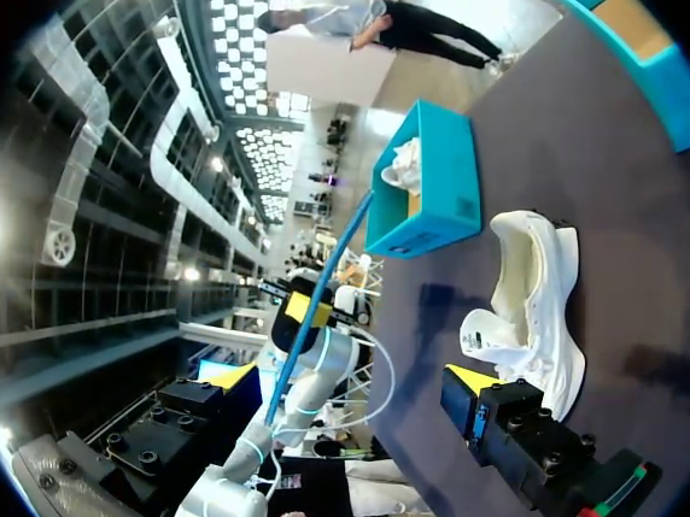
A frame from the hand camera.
Operator: How do the spot at pixel (247, 239) and the spot at pixel (299, 93) compare, which is closer to the camera?
Robot: the spot at pixel (299, 93)
Operator: Which is nearer in depth, the spot at pixel (221, 409) or the spot at pixel (188, 142)?
Robot: the spot at pixel (221, 409)
Operator: Distance from the spot at pixel (221, 409) to the spot at pixel (188, 142)?
Robot: 7.2 m
Operator: Looking at this photo, what's the depth of the spot at pixel (193, 252)?
Robot: 6.5 m
